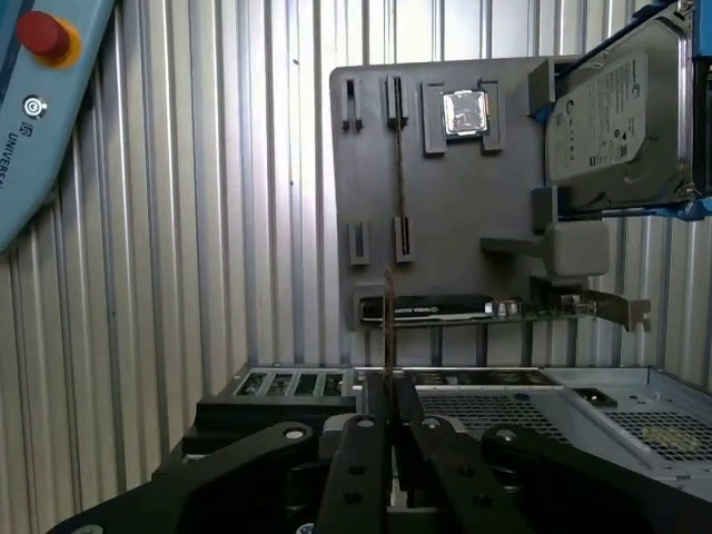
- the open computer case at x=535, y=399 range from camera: 30.7 cm
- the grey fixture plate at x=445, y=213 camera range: 36.2 cm
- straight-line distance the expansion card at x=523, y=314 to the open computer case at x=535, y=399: 6.3 cm
